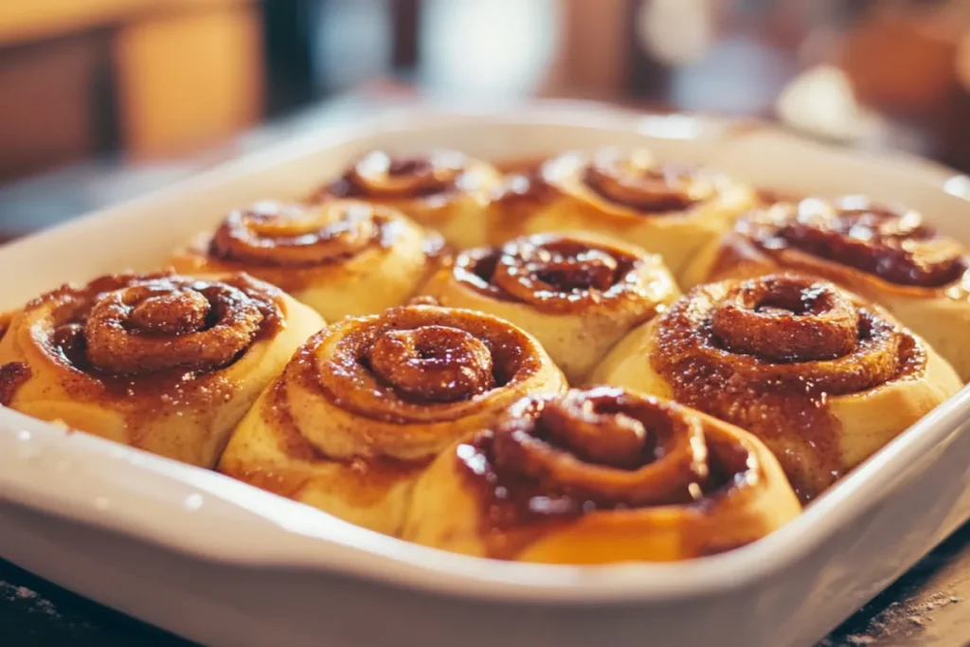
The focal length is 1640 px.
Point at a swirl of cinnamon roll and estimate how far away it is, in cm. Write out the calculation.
Position in the image: (601, 483)
Edges: (415, 489), (784, 480)
Span in pixels = sqrt((784 - 415)^2 + (489 - 480)^2) = 369 px
Physical span ≈ 7.5 cm
Distance from the camera = focal length * physical span / span in pixels = 1640 * 7.5 / 369 = 33.3 cm
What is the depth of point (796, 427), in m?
0.378
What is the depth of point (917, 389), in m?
0.390
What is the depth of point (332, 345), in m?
0.392
